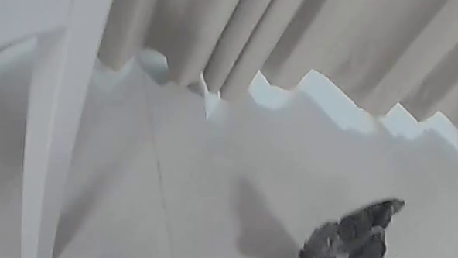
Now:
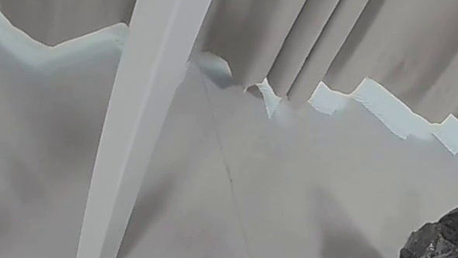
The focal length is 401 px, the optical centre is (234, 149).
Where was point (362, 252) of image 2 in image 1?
[279, 241]
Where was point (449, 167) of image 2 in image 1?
[384, 155]
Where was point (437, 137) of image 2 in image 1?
[381, 124]
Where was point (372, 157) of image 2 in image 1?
[303, 145]
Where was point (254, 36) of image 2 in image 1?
[190, 33]
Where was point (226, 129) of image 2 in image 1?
[161, 124]
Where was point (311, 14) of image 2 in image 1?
[241, 18]
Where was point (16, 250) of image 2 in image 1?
out of view
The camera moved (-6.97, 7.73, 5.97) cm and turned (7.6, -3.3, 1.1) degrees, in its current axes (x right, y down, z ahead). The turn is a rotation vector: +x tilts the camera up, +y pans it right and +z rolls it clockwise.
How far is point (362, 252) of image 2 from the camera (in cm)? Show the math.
Same point in image 1: (279, 241)
Lens distortion: too large to triangulate
Depth: about 52.3 cm
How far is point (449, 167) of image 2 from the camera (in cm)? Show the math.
Same point in image 1: (384, 155)
Lens distortion: too large to triangulate
Depth: about 81.7 cm
